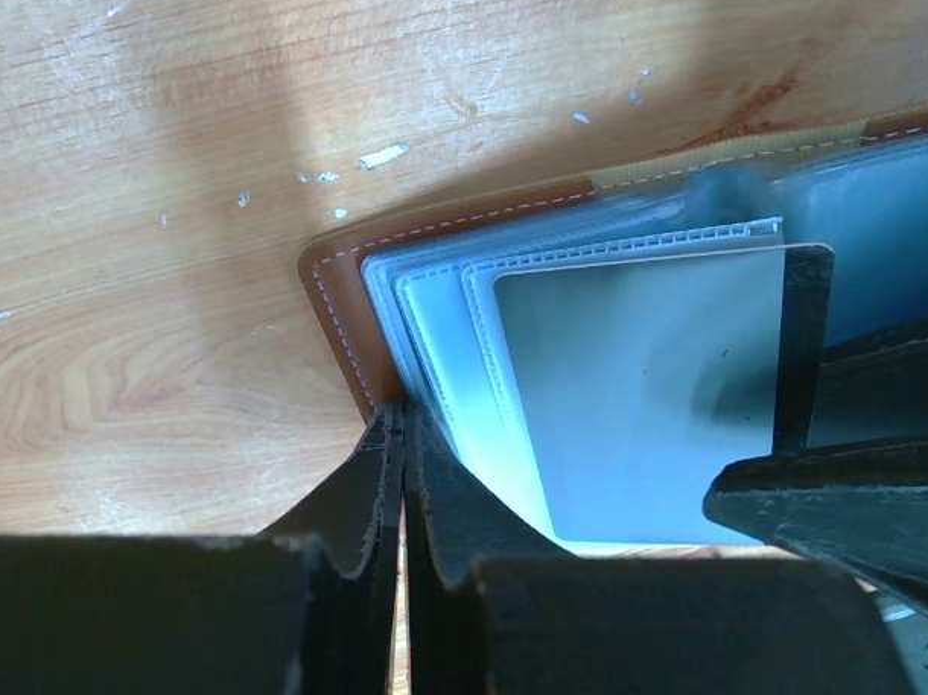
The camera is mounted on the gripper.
- how far till the fingertips are even with the brown stitched cover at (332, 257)
I need it in cm.
- 1.2cm
- Is the brown stitched cover left or right of the robot hand?
(a) left
(b) right
- (a) left
